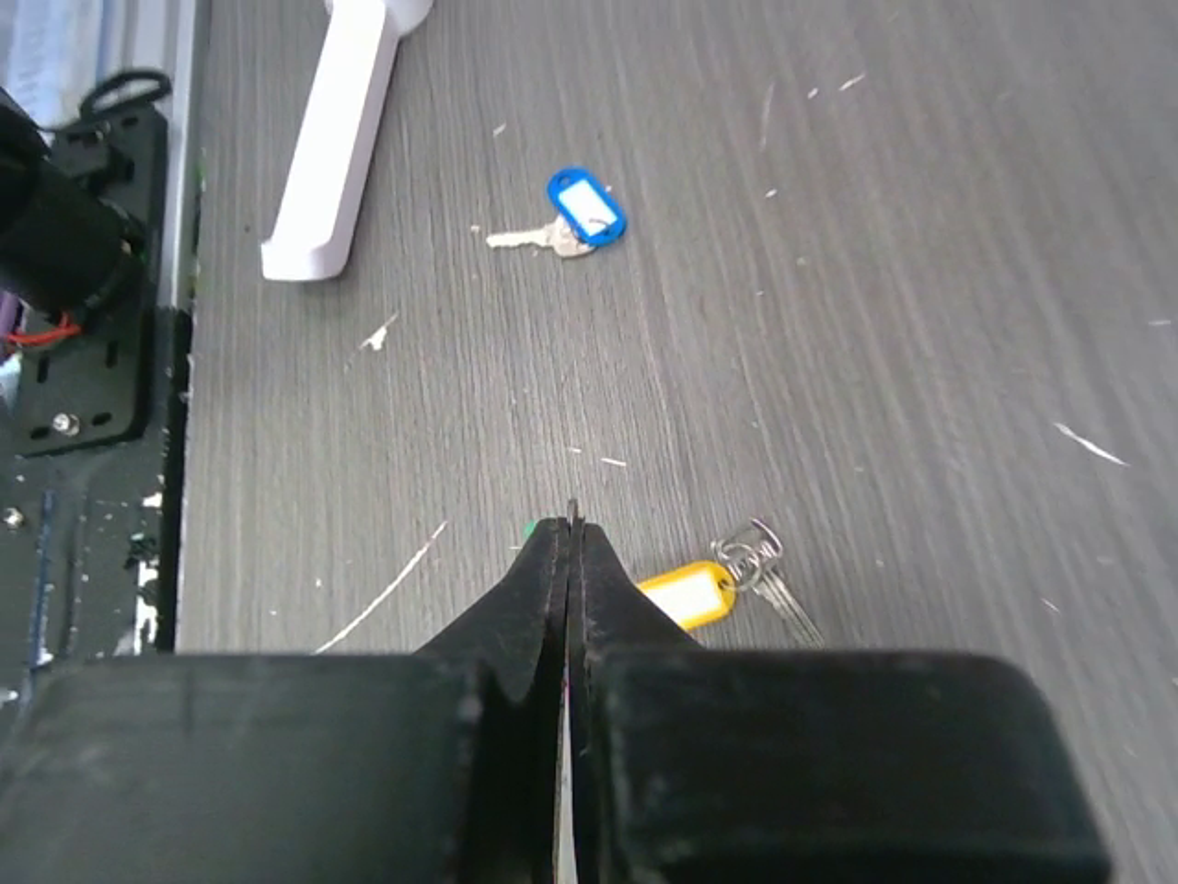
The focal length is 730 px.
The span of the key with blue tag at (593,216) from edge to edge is 2.2 cm.
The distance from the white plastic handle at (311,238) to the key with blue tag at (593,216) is 12.9 cm.
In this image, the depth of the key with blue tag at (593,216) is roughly 32.4 cm.
